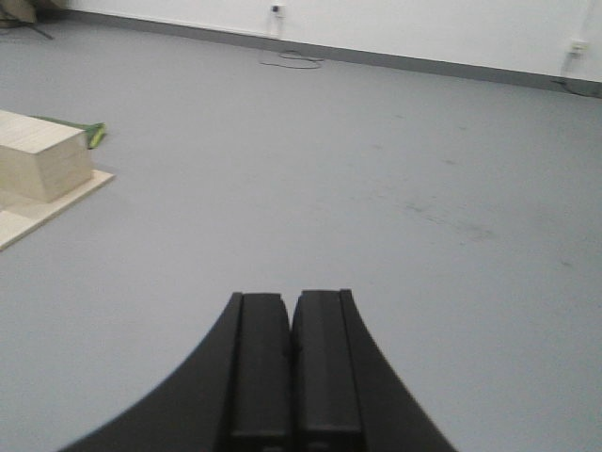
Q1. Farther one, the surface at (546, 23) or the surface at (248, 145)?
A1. The surface at (546, 23)

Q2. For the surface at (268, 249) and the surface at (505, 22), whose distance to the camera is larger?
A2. The surface at (505, 22)

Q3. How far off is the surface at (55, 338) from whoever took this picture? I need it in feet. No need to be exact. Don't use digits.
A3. Four feet

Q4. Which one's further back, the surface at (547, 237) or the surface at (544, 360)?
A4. The surface at (547, 237)

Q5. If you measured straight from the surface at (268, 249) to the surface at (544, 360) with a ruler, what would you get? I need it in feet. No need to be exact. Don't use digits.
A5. Three feet

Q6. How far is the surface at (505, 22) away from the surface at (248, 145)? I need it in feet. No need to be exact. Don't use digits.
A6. Seven feet

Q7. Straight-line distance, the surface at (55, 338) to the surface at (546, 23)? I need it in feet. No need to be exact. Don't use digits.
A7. Eleven feet

